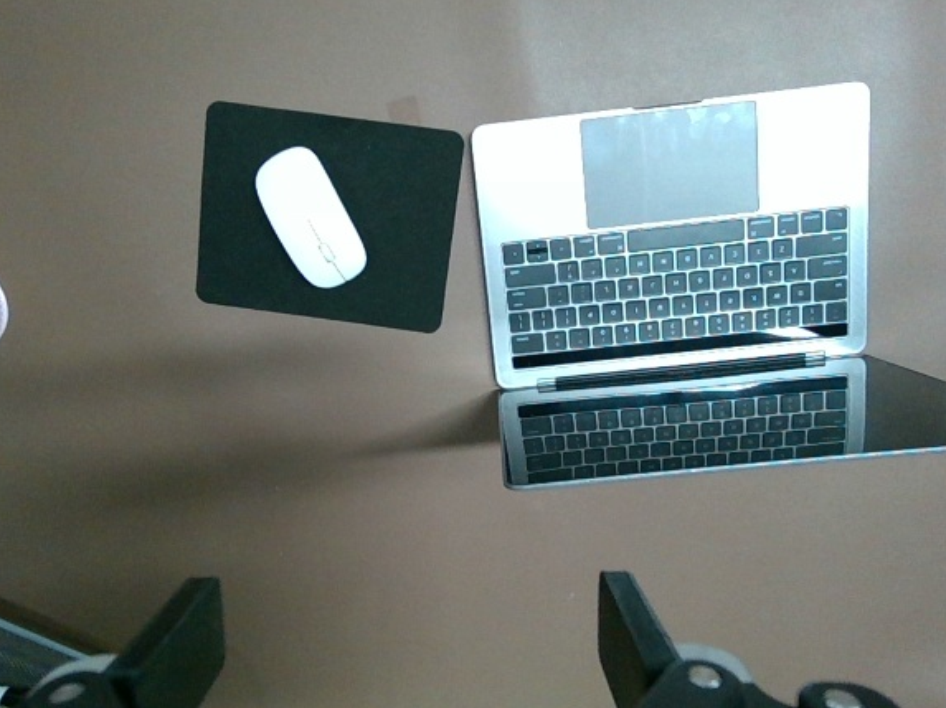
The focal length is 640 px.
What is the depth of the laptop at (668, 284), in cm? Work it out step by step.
Actual size ~ 30.2 cm
Endpoints: (487, 302), (866, 266)
Size in the image = sqrt((866 - 487)**2 + (302 - 266)**2) = 381 px
Distance from the camera = focal length * actual size / size in the image = 640 * 30.2 / 381 = 50.7 cm
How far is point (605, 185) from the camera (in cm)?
49.7
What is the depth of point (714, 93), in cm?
48.8
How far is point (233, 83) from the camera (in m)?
0.50
